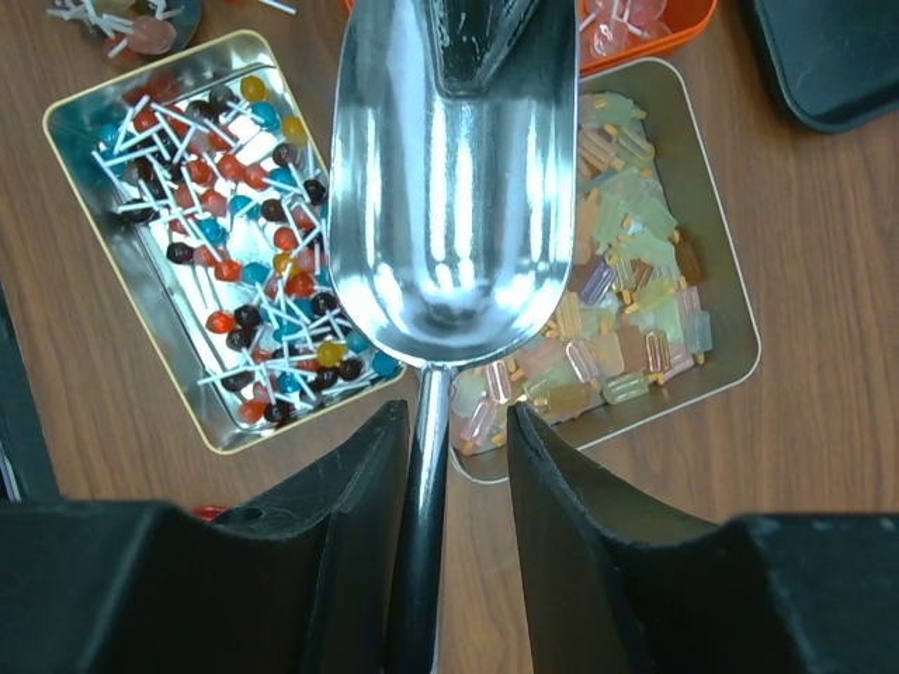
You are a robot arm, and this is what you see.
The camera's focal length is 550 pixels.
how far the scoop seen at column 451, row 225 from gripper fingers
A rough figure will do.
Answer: 5 centimeters
